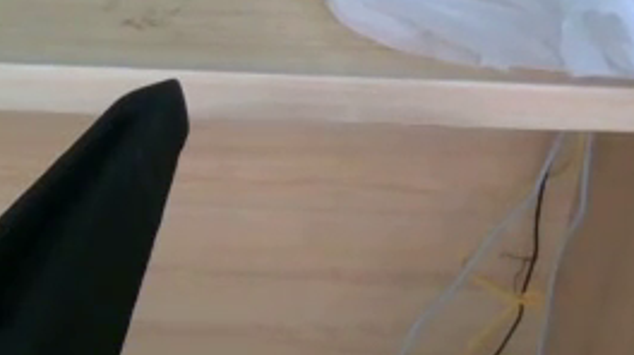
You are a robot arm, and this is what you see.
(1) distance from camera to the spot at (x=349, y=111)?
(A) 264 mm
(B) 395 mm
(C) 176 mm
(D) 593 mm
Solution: (A) 264 mm
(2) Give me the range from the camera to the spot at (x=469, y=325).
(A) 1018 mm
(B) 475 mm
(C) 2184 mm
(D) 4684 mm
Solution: (A) 1018 mm
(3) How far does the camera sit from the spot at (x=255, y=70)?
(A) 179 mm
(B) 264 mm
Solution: (B) 264 mm
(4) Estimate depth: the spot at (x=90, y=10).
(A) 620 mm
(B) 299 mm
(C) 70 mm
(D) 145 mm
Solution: (B) 299 mm
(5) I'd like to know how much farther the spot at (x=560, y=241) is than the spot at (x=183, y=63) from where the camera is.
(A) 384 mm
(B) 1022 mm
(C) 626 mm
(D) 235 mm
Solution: (C) 626 mm
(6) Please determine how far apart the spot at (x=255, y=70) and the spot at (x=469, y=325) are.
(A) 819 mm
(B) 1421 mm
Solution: (A) 819 mm
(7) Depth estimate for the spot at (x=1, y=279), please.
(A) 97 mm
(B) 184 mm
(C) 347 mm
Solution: (A) 97 mm
